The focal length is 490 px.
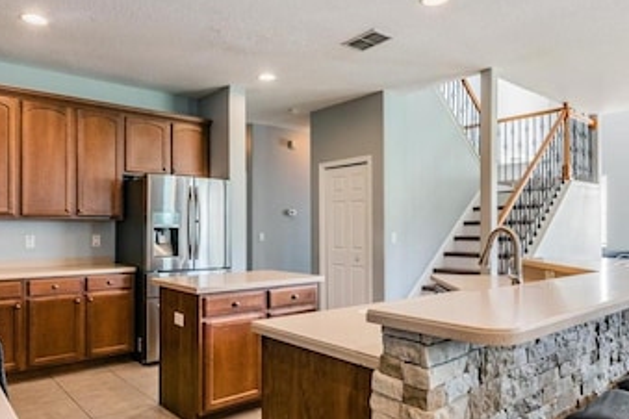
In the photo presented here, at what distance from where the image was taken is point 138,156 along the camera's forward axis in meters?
4.66

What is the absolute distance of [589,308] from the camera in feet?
4.48

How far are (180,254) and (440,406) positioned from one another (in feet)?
11.7

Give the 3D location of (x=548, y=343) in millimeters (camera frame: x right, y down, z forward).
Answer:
(808, 473, 1745)

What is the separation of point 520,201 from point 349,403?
18.9 ft

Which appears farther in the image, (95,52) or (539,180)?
(539,180)

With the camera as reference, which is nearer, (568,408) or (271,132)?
(568,408)

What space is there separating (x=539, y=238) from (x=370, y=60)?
3.07 meters

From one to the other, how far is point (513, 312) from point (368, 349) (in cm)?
41

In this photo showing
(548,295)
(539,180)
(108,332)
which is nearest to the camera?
(548,295)

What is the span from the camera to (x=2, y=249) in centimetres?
418

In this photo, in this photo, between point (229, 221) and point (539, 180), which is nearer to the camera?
point (229, 221)

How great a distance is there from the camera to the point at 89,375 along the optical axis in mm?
3951

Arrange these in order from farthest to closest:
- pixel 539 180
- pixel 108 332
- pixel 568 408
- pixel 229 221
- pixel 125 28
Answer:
pixel 539 180 > pixel 229 221 > pixel 108 332 > pixel 125 28 > pixel 568 408

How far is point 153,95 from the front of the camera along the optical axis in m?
5.11

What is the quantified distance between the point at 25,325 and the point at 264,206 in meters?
3.89

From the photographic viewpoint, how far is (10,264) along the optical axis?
4.20 m

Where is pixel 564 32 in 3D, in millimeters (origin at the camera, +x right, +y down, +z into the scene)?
(1842, -1307, 3795)

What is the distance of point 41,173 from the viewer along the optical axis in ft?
13.4

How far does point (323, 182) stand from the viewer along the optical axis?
610cm

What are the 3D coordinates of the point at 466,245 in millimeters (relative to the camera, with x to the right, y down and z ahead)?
(1894, 469, 6289)

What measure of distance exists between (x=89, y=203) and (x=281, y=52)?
7.13ft

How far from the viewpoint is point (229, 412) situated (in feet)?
10.4
